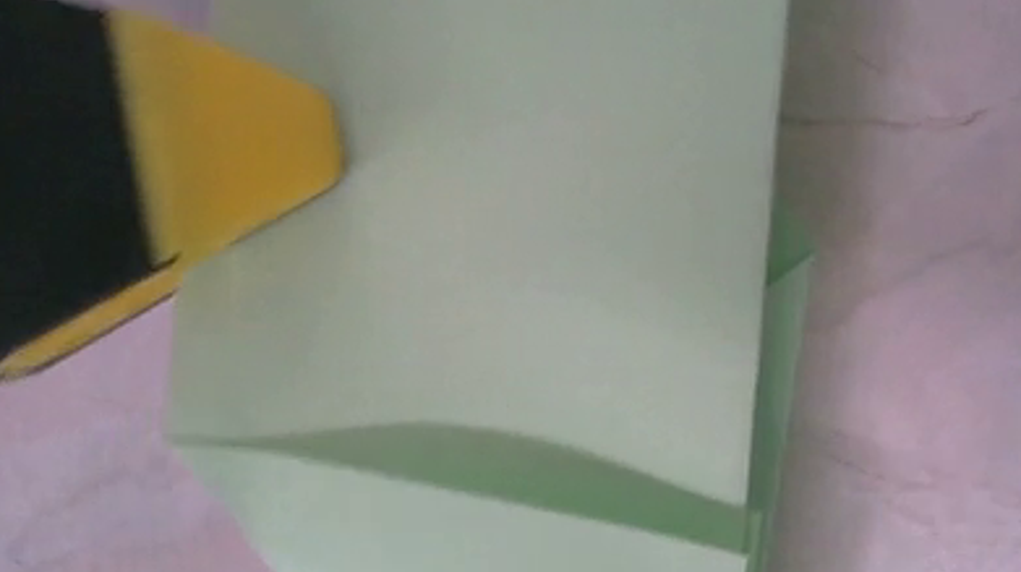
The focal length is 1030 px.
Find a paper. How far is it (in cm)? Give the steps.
Position in the image: (476, 387)
Edges: (179, 319), (788, 389)
Size in the image = √((788 - 179)² + (389 - 319)²) = 613 px
Real size ≈ 10.2 cm
Depth = focal length × real size / size in the image = 1030 × 10.2 / 613 = 17.1 cm
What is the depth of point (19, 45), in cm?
13.5
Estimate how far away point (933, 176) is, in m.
0.151
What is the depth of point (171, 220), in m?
0.141
